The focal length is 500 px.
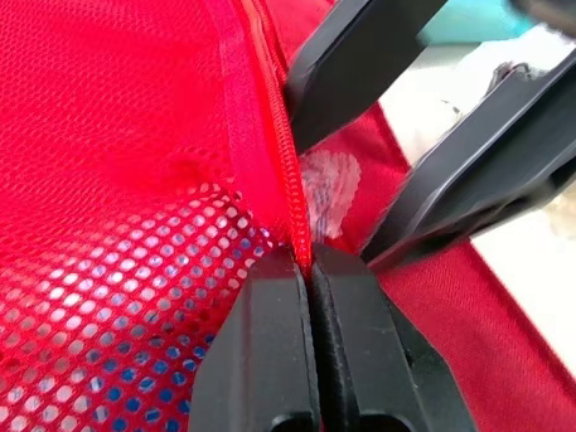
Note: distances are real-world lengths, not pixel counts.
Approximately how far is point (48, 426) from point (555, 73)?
10.6 centimetres

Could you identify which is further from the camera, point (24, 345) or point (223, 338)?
point (24, 345)

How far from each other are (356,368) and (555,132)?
5.6 cm

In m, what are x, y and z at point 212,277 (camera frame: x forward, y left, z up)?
(0.103, 0.016, -0.013)

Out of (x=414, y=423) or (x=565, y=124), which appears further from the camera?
(x=565, y=124)

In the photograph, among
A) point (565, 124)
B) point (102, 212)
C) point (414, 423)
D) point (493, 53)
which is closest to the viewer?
point (414, 423)

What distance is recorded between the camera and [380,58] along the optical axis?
0.398 feet

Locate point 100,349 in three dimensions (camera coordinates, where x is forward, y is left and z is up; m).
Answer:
(0.089, 0.035, -0.025)

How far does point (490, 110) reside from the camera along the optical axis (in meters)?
0.094

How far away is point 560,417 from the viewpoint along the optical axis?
0.107 m

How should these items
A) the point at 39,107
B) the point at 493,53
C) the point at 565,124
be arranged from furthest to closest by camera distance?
the point at 493,53 → the point at 39,107 → the point at 565,124

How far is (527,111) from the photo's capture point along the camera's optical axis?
8.8 cm

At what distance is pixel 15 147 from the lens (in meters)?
0.136

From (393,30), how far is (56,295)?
3.82 inches

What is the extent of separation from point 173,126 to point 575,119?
0.314 ft

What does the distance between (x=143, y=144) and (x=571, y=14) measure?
0.347ft

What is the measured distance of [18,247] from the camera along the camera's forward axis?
0.107m

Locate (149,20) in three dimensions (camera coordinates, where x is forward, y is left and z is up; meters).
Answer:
(0.169, 0.048, 0.068)

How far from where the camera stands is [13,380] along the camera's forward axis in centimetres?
8.6

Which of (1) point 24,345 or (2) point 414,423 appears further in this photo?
(1) point 24,345

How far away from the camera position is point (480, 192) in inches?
3.59

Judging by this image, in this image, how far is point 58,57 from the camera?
161 millimetres

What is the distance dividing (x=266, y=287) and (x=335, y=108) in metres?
0.063
